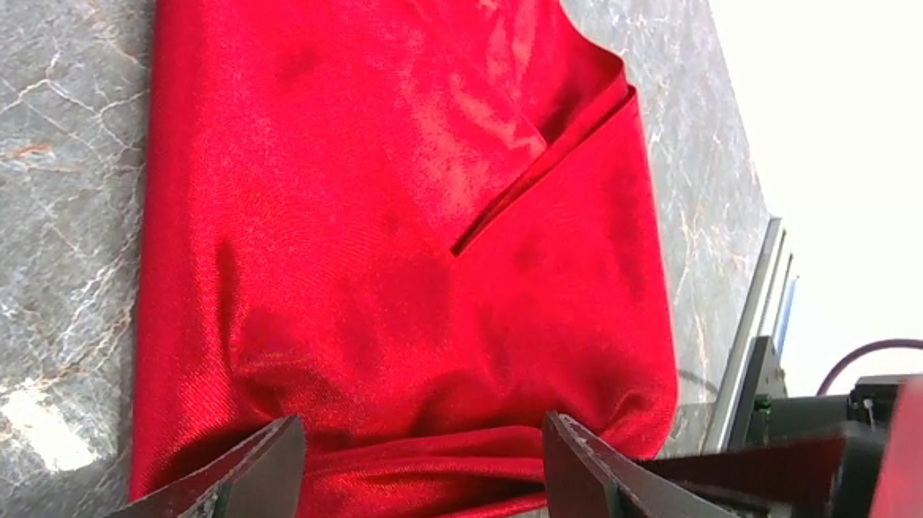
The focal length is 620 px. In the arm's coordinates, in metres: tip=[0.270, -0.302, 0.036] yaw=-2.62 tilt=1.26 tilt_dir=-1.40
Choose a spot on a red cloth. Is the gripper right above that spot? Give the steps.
Red cloth: pixel (402, 248)
Going straight down, the gripper lands at: (348, 439)
Gap right in the picture ≈ 0.016 m
Gap up in the picture ≈ 0.059 m
Picture right, in the arm's axes = (cos(yaw), sin(yaw)) = (cos(-2.62), sin(-2.62)) = (-0.867, -0.498)
Picture up, in the arm's axes = (-sin(yaw), cos(yaw)) = (0.498, -0.867)
Move = gap right × picture right + gap up × picture up = 0.016 × (-0.867, -0.498) + 0.059 × (0.498, -0.867) = (0.016, -0.059) m
Target = tip + move = (0.270, -0.302) + (0.016, -0.059) = (0.286, -0.361) m
Length of the move = √(0.016² + (-0.059)²) = 0.061 m
Lined up (within 0.02 m)? 0.061 ≥ 0.02, so no
